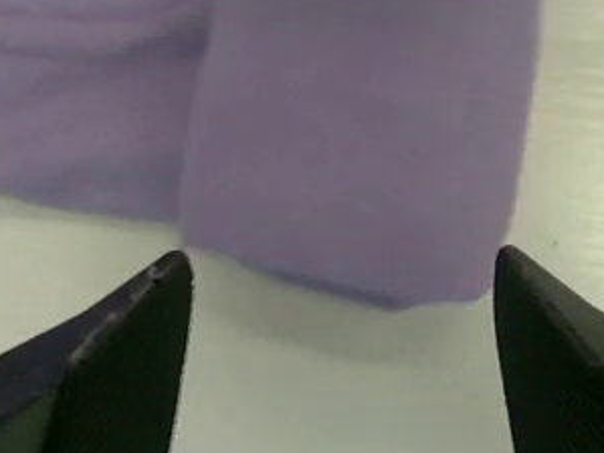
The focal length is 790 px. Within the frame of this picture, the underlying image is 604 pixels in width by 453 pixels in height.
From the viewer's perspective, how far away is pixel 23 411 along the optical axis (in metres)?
0.079

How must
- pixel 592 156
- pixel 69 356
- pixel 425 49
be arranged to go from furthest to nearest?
1. pixel 592 156
2. pixel 425 49
3. pixel 69 356

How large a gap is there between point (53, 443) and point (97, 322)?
0.027 metres

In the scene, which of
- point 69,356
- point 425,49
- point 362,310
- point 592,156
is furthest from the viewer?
point 362,310

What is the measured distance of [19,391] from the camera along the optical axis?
8.6 centimetres

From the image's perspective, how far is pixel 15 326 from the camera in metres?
0.290

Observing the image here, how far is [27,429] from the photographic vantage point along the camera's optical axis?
0.256 ft

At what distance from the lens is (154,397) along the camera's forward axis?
0.125 meters

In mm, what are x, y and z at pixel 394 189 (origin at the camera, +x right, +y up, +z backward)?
(26, 11, -221)

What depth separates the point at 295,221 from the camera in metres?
0.228

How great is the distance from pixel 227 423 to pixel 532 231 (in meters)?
0.122

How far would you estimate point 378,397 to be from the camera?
265mm

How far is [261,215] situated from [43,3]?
0.110m

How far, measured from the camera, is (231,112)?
22.8 cm

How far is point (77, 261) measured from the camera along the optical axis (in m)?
0.280

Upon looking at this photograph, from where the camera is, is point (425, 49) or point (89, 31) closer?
point (425, 49)

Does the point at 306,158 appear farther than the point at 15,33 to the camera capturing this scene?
No

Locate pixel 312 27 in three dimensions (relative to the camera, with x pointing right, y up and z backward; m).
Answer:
(0.003, 0.056, -0.219)

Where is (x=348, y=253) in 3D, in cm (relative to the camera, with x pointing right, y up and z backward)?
(1.3, -0.7, -22.6)

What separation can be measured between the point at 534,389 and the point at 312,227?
114mm

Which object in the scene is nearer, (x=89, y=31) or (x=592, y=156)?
(x=592, y=156)

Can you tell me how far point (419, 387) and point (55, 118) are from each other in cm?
15.2

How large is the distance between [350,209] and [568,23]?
0.087 meters
